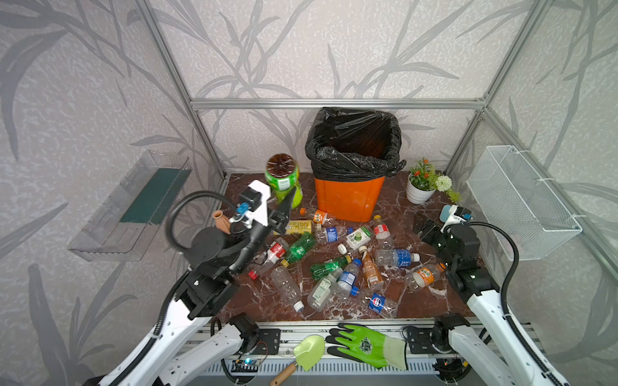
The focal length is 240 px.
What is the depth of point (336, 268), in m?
0.851
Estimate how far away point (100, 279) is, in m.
0.607
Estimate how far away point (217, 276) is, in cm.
40.5
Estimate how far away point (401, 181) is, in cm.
119.6
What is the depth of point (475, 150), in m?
1.068
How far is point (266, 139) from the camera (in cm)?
111.8
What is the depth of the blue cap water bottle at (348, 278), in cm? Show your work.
Endpoints: (338, 297), (357, 258)
True size: about 16.1 cm
Apparent size = sqrt((357 - 338)^2 + (297 - 258)^2) = 43 px
Distance = focal length * true size / apparent size = 240 * 16.1 / 43 = 89.9 cm
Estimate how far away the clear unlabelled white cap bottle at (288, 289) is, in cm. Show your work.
Endpoints: (276, 267), (301, 311)
True size: about 17.3 cm
Apparent size = sqrt((301 - 276)^2 + (311 - 267)^2) = 51 px
Distance = focal length * true size / apparent size = 240 * 17.3 / 51 = 81.4 cm
